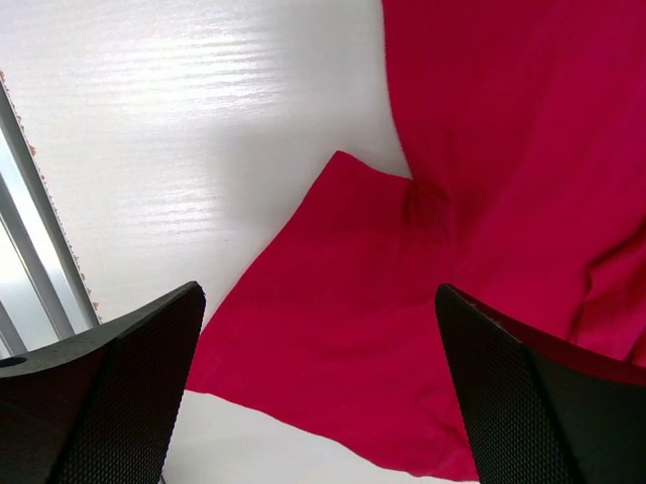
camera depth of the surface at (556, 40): 16.9 cm.
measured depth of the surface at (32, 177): 18.1 cm.
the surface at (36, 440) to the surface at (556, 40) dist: 21.7 cm.
